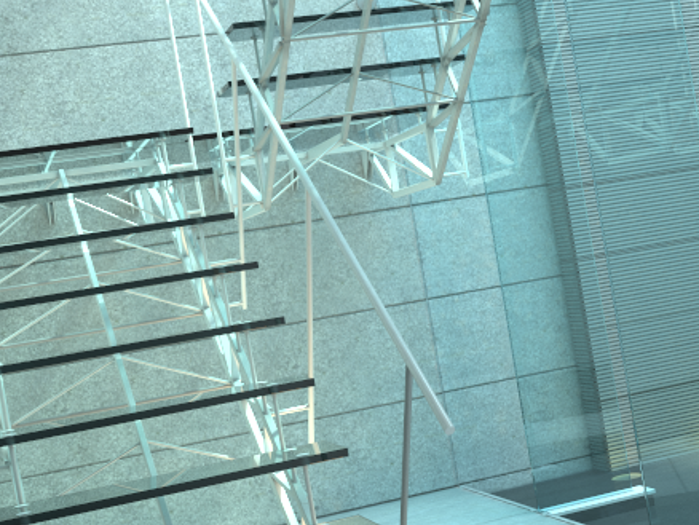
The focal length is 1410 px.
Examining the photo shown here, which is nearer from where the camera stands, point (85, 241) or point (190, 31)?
point (85, 241)

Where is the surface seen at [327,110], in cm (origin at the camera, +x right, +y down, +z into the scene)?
(-9, -63, 594)

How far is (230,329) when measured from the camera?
3.73m

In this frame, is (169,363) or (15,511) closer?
(15,511)

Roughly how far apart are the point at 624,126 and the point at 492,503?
6.68 ft

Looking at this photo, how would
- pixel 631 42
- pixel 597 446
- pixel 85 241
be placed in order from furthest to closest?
pixel 597 446
pixel 85 241
pixel 631 42

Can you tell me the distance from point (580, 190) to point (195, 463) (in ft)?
7.24

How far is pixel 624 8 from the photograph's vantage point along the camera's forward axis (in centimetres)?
382

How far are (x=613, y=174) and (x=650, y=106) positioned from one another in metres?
0.33

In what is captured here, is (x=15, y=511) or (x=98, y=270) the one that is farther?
(x=98, y=270)

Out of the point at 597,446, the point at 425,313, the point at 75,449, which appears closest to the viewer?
the point at 597,446

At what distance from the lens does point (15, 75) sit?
5.64 metres

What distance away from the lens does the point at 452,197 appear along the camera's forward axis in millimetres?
5464

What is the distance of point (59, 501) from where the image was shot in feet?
10.7

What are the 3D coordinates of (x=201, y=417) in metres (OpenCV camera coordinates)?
(-0.59, 0.62, 5.76)

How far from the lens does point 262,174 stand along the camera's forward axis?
491 cm

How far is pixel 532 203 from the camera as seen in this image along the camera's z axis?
4.69 meters

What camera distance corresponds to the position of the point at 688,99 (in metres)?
3.56

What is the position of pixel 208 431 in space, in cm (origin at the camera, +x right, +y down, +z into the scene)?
(-56, 68, 576)

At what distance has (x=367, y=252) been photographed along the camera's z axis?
19.5 feet

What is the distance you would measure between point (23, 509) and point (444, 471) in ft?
9.81

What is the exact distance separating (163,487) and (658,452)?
1561 millimetres

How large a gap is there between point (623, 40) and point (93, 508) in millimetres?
1878
